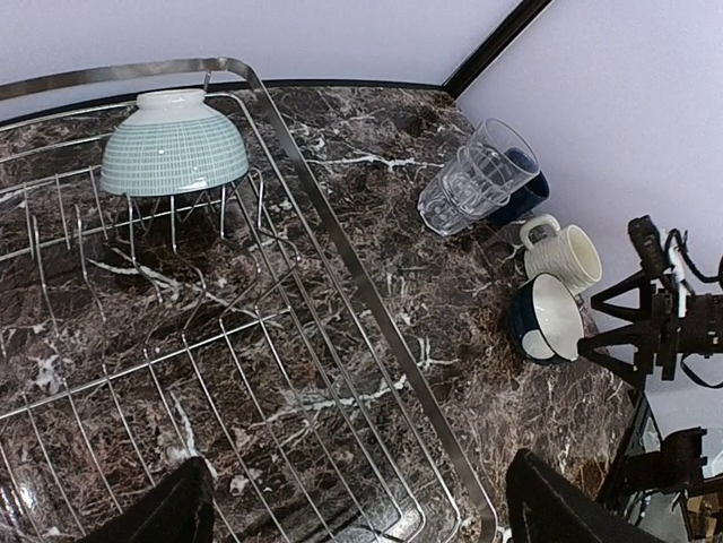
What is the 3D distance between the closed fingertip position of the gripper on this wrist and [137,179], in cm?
20.6

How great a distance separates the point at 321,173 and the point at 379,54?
27.2 centimetres

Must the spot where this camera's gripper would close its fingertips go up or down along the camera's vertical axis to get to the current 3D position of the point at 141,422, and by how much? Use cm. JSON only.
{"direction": "down", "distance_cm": 5.1}

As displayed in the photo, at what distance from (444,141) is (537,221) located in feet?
0.626

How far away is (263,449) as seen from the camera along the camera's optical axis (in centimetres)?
26.6

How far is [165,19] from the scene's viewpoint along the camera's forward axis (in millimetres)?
297

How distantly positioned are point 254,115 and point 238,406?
1.017ft

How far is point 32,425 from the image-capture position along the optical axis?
188 millimetres

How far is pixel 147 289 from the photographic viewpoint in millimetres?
274

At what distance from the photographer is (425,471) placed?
1.050ft

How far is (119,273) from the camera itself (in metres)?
0.266

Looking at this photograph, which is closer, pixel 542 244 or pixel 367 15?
pixel 367 15

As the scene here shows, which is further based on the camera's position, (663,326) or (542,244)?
(542,244)

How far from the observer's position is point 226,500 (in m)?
0.235

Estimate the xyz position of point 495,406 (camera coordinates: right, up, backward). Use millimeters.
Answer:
(159, -148, -393)

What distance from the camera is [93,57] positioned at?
0.281 m

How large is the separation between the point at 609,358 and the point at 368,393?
22.8 centimetres

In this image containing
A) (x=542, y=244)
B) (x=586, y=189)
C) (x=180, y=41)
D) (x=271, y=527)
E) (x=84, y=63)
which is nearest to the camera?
(x=271, y=527)

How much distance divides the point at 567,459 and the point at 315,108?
22.23 inches

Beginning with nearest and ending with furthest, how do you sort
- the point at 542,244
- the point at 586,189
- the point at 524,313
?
the point at 524,313, the point at 542,244, the point at 586,189

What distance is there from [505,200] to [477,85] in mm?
423

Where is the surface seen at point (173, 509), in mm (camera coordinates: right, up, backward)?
(-40, -53, -69)

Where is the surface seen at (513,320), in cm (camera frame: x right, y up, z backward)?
(19.2, -5.7, -43.3)

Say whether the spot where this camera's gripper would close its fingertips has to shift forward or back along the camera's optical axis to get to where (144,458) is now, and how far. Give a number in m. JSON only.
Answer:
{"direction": "forward", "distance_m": 0.128}

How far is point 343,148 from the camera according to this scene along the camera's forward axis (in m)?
0.452

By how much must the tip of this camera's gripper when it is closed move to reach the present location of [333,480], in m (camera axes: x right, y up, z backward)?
(-0.017, -0.111, -0.187)
